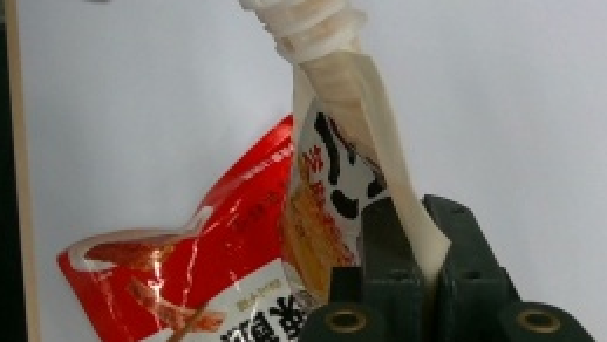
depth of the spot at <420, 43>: 35.0 centimeters
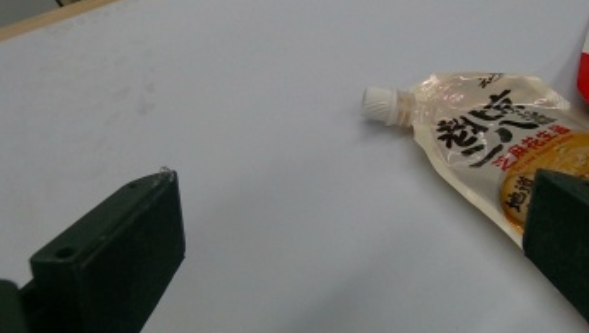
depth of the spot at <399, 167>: 18.9 centimeters
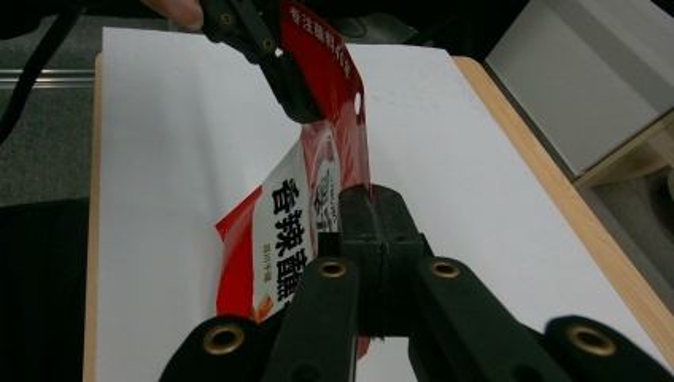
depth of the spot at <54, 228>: 37.0 centimeters
